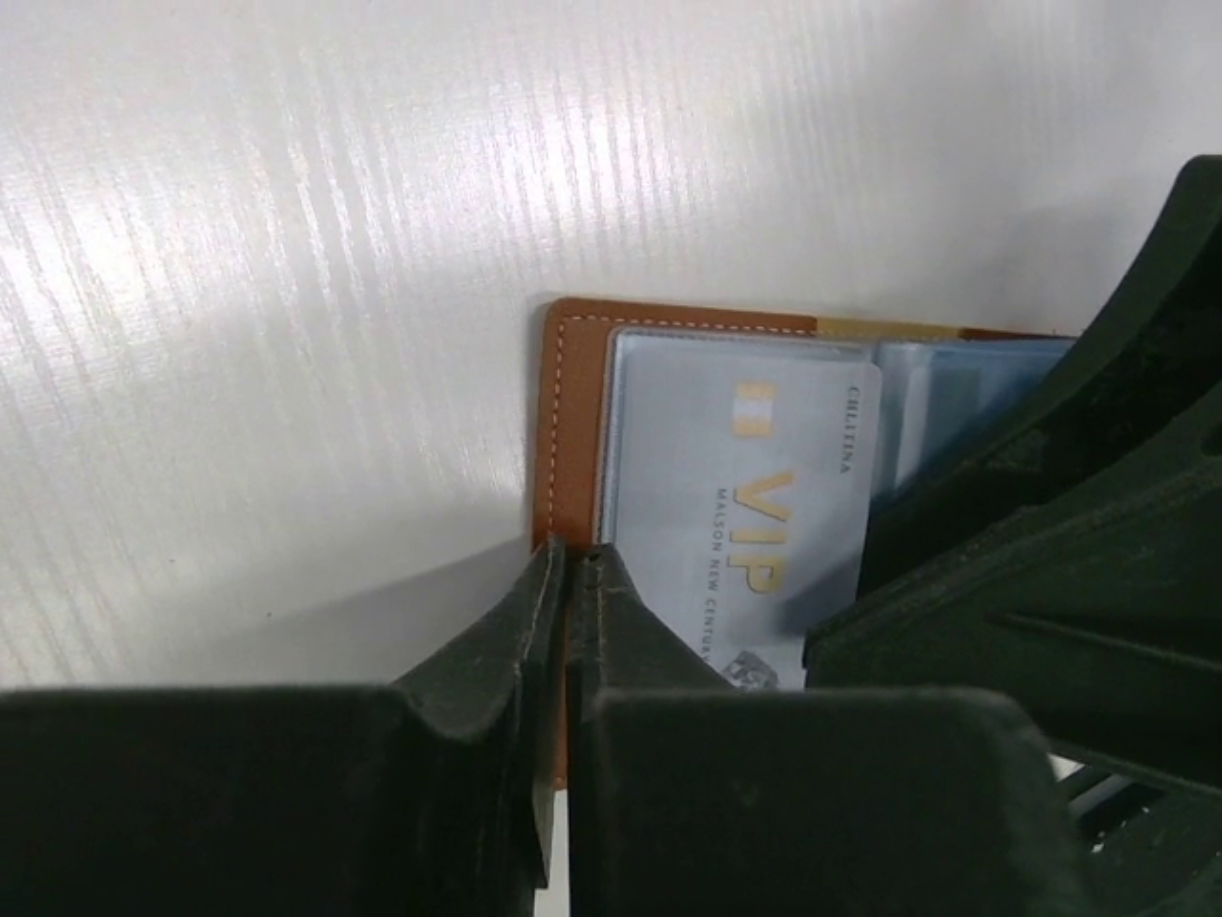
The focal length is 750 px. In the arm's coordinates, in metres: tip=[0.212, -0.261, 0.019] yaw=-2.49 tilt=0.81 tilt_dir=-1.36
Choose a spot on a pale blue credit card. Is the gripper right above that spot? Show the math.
Pale blue credit card: pixel (736, 501)
Where the gripper would land: (571, 553)
Offset right in the picture ~ 0.032 m
Offset up in the picture ~ 0.011 m
Picture right, in the arm's axes = (cos(yaw), sin(yaw)) = (cos(-2.49), sin(-2.49)) = (-0.795, -0.606)
Picture up, in the arm's axes = (-sin(yaw), cos(yaw)) = (0.606, -0.795)
Move = offset right * picture right + offset up * picture up = 0.032 * (-0.795, -0.606) + 0.011 * (0.606, -0.795) = (-0.019, -0.028) m
Goal = tip + move = (0.212, -0.261) + (-0.019, -0.028) = (0.193, -0.289) m
Distance to move = sqrt((-0.019)**2 + (-0.028)**2) = 0.034 m
Lined up (within 0.02 m)? 0.034 >= 0.02, so no
